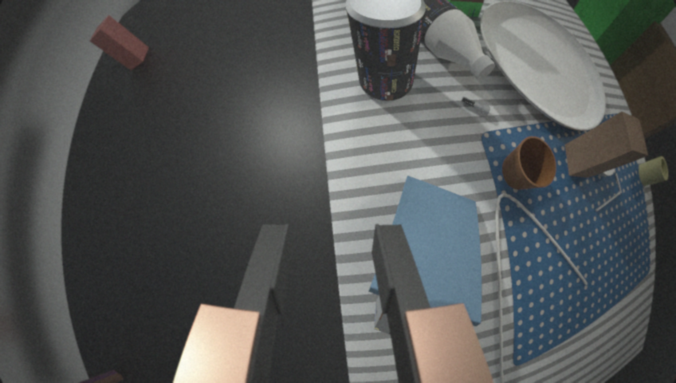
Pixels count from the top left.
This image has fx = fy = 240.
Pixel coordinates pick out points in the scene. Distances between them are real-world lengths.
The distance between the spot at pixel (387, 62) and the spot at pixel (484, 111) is 13.3 cm.
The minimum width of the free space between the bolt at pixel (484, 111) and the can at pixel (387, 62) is 6.0 cm.
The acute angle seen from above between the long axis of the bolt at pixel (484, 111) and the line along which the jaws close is 26°.
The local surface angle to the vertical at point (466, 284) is 45°.
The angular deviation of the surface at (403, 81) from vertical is 0°.
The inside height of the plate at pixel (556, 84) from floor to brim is 1.8 cm.
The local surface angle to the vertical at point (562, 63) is 90°.
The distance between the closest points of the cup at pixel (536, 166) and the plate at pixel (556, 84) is 6.4 cm.
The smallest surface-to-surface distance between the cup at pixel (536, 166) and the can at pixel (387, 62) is 13.0 cm.
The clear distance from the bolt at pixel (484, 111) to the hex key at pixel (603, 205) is 21.1 cm.
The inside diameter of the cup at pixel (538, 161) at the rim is 4.9 cm.
